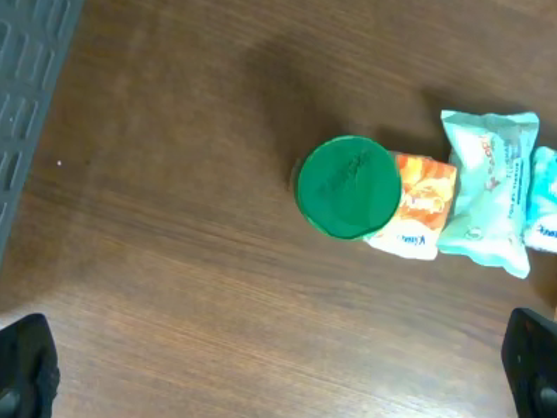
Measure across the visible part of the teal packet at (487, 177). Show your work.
Physical span: about 11.6 cm
Opposite edges: (485, 265), (490, 115)
Span in the image = sqrt((490 - 485)^2 + (265 - 115)^2) = 150 px
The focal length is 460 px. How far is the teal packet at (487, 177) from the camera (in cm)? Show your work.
Depth = focal length * physical span / span in the image = 460 * 11.6 / 150 = 35.6 cm
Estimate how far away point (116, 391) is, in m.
0.367
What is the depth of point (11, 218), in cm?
35.6
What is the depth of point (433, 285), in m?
0.374
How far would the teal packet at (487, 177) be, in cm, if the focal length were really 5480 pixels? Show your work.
Depth = focal length * physical span / span in the image = 5480 * 11.6 / 150 = 423.8 cm
